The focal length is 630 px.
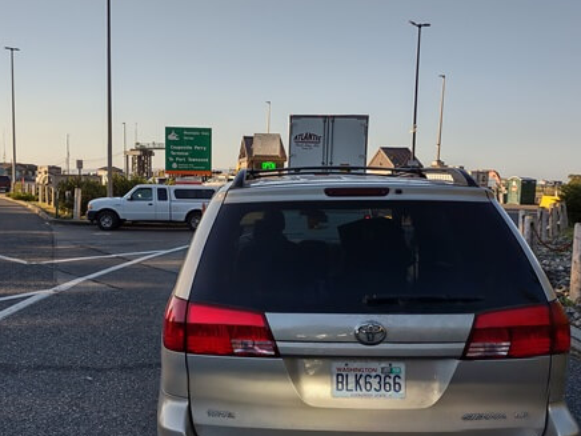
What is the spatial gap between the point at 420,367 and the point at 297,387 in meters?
0.51

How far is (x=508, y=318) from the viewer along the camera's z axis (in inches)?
105

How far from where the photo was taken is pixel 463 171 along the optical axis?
351 centimetres

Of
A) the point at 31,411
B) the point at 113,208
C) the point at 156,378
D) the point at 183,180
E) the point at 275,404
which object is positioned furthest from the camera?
the point at 183,180

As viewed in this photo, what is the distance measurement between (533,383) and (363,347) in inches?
29.6

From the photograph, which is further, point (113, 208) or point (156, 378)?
point (113, 208)

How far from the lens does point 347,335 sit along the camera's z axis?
2565mm

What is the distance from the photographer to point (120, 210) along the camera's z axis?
75.5ft

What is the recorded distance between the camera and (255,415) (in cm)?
260

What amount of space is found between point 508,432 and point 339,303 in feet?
2.94

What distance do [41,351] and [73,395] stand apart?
1444 millimetres

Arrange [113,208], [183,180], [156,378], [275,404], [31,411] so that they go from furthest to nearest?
[183,180] > [113,208] > [156,378] > [31,411] > [275,404]

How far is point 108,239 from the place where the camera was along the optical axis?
62.5 feet

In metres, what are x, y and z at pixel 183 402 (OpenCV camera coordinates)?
(-0.47, 0.80, 2.68)

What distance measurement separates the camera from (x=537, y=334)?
270 centimetres

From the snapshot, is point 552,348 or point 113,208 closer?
point 552,348

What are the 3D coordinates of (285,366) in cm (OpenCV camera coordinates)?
(-2, 61, 259)

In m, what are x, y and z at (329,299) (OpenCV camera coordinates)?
(0.16, 0.34, 2.63)

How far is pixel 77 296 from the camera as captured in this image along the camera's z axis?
358 inches

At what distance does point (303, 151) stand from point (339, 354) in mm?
18053

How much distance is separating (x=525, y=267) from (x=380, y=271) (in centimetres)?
63

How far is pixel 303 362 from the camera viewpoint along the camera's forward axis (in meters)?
2.59

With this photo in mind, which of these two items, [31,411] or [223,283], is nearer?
[223,283]
